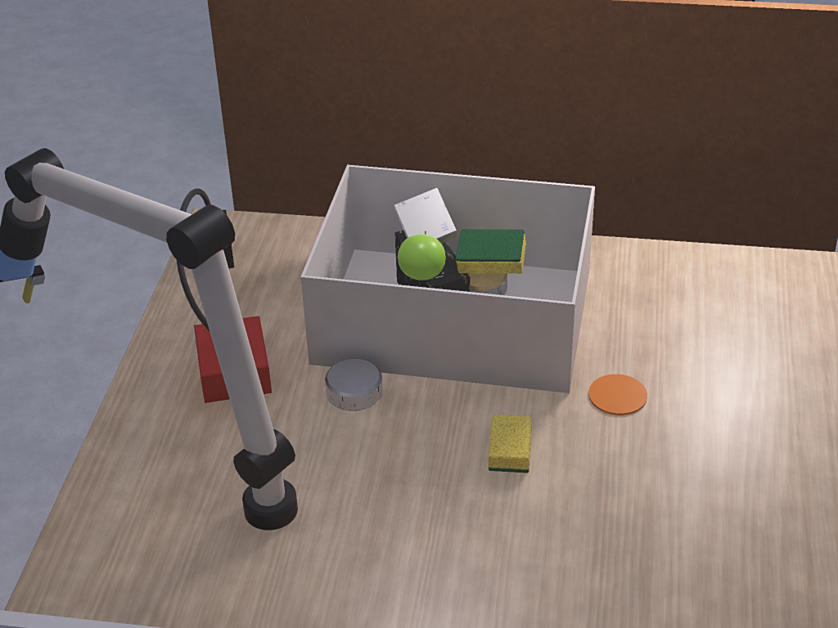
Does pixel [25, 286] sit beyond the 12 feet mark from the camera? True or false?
false
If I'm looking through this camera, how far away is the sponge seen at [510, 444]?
6.6 feet
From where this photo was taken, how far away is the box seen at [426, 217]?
7.3 feet
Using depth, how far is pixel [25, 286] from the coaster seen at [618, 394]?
3.0 feet
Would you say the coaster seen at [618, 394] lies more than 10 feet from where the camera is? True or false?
false
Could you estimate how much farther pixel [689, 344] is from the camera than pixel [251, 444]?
1.2 feet
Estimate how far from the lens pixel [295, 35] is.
8.4 feet
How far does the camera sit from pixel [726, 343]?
7.2 feet
